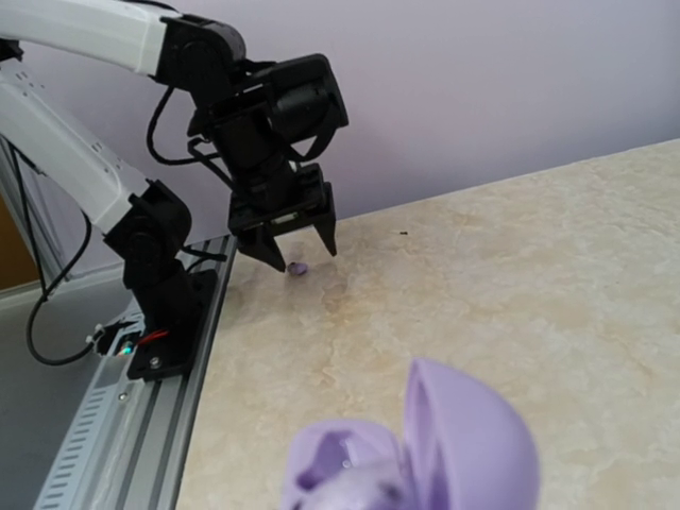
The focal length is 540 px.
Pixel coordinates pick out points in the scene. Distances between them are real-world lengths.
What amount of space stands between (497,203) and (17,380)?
619 millimetres

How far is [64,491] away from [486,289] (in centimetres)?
41.7

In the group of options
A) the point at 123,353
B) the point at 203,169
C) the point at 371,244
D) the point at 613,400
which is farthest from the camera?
the point at 203,169

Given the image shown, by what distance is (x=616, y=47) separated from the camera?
0.697m

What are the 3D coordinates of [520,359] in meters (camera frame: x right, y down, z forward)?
(0.147, 0.083, 0.413)

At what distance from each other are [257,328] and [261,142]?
19.0 centimetres

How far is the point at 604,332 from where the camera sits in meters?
0.413

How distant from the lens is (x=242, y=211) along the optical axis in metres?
0.547

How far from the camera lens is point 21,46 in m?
0.653

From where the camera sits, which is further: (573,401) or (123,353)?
(123,353)

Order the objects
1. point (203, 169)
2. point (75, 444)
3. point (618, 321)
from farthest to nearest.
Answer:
point (203, 169), point (75, 444), point (618, 321)

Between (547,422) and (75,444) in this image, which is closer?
(547,422)

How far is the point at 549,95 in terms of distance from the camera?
725mm

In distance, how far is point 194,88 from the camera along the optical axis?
0.436m

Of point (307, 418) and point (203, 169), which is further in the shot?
point (203, 169)

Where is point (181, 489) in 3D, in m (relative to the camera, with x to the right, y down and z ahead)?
(-0.115, 0.175, 0.380)

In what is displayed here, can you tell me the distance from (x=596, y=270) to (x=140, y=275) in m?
0.451

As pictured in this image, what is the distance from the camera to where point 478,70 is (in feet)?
2.313

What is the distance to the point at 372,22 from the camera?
2.197 ft

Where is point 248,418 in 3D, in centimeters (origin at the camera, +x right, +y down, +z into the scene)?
(-7.2, 13.4, 43.4)

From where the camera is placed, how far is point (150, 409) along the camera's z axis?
0.473m

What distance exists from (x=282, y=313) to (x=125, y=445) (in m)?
0.207

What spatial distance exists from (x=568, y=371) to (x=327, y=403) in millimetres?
190
